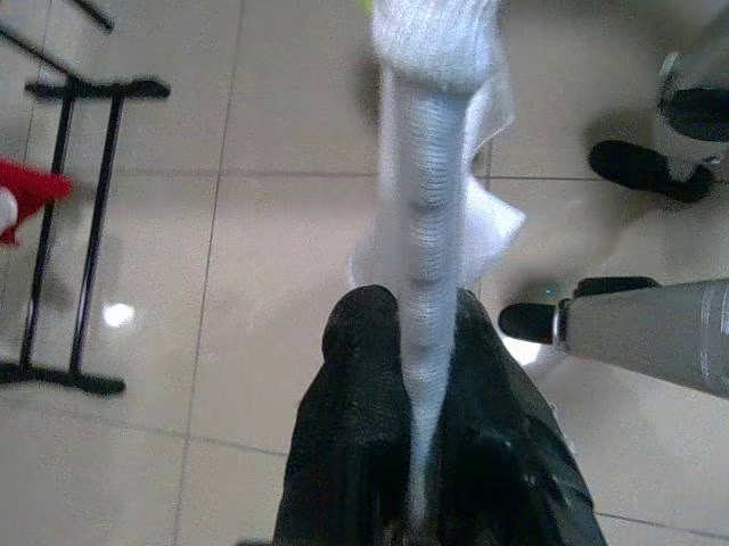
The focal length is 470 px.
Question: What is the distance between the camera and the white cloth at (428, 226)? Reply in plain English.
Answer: Roughly 5.7 cm from the viewpoint.

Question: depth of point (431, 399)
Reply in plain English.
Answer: Around 6.2 cm.

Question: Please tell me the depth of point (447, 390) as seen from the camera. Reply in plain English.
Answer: About 6.2 cm.

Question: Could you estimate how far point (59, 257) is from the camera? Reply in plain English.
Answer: Roughly 103.3 cm.

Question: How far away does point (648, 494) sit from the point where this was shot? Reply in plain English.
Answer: The camera is 72.1 cm from point (648, 494).

